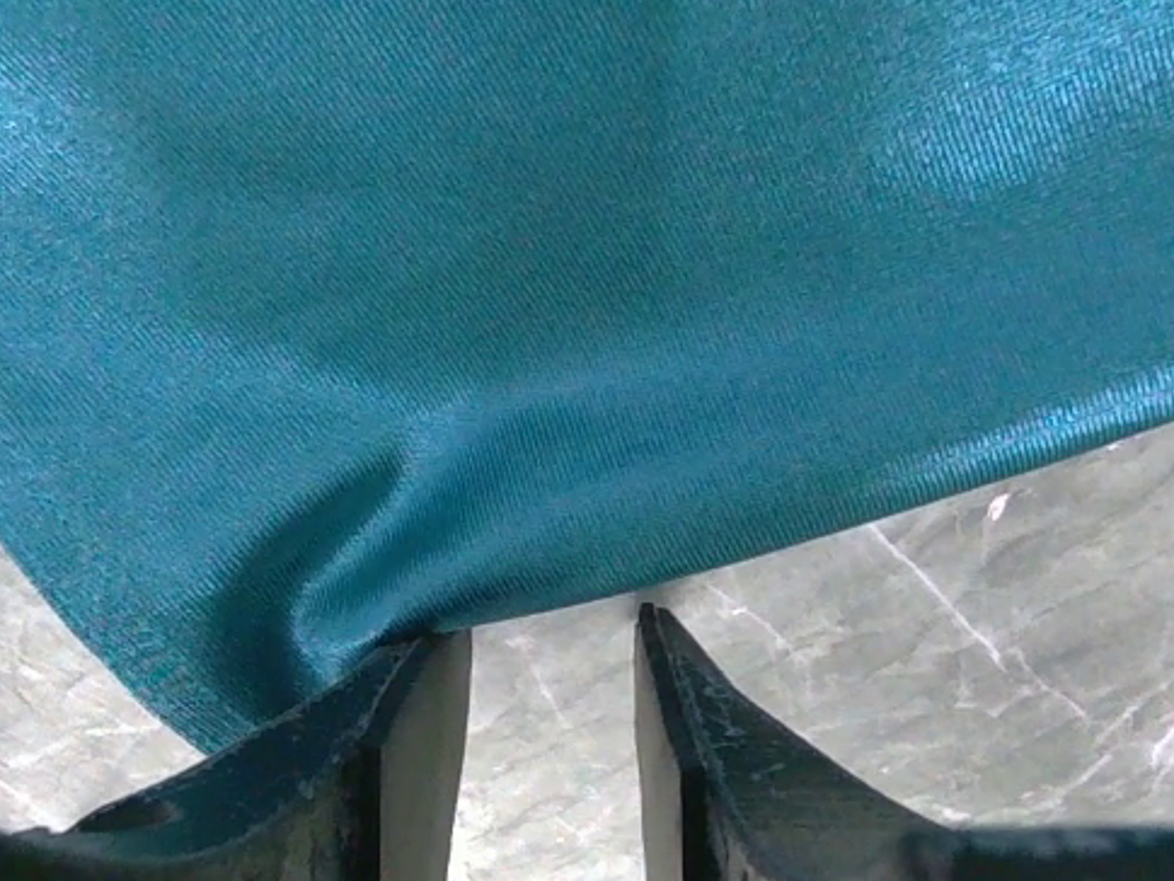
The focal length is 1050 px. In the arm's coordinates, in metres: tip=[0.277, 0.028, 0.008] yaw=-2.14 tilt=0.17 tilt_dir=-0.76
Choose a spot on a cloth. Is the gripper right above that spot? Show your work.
Cloth: pixel (432, 269)
Spot straight below the gripper: (547, 608)
Offset right in the image ≈ -0.011 m
Offset up in the image ≈ 0.057 m
Image right, in the arm's axes = (cos(yaw), sin(yaw)) = (cos(-2.14), sin(-2.14)) = (-0.539, -0.842)
Image up, in the arm's axes = (-sin(yaw), cos(yaw)) = (0.842, -0.539)
Move = offset right × image right + offset up × image up = -0.011 × (-0.539, -0.842) + 0.057 × (0.842, -0.539) = (0.054, -0.021) m
New position = tip + move = (0.277, 0.028) + (0.054, -0.021) = (0.331, 0.007) m
Distance to move = √(0.054² + (-0.021)²) = 0.058 m
Lined up (within 0.02 m)? 0.058 ≥ 0.02, so no
